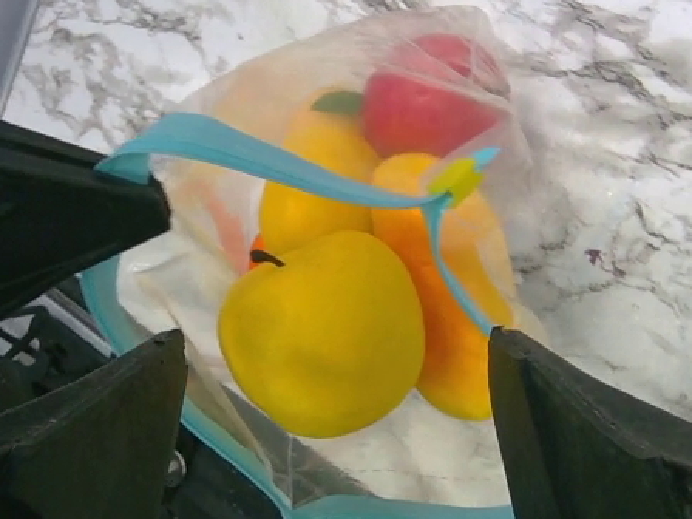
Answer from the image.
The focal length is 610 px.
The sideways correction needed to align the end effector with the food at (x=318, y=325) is 8 mm to the left.
